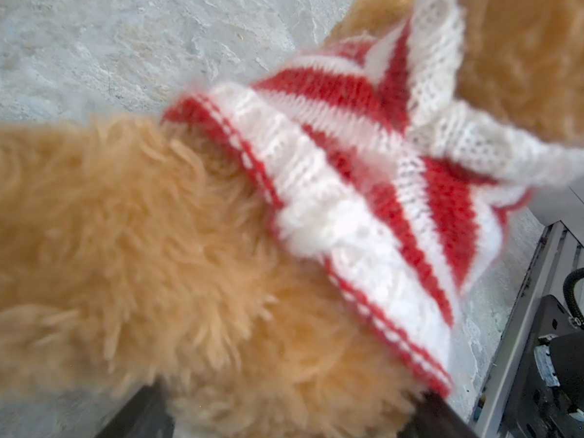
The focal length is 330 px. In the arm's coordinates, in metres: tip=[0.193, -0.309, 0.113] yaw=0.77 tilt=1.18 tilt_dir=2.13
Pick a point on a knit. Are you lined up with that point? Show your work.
Knit: at (392, 177)
Going straight down, the gripper lands at: (185, 426)
Gap right in the image ≈ -0.005 m (measured parallel to the ground, though from here the point appears right of the landing spot)
Gap up in the image ≈ 0.025 m
Image right, in the arm's axes = (cos(yaw), sin(yaw)) = (cos(0.77), sin(0.77)) = (0.718, 0.696)
Image up, in the arm's axes = (-sin(yaw), cos(yaw)) = (-0.696, 0.718)
Move = gap right · image right + gap up · image up = -0.005 · (0.718, 0.696) + 0.025 · (-0.696, 0.718) = (-0.021, 0.014) m
Goal = tip + move = (0.193, -0.309) + (-0.021, 0.014) = (0.172, -0.295) m
Distance to move = √((-0.021)² + 0.014²) = 0.025 m
Lined up (within 0.02 m)? 0.025 ≥ 0.02, so no
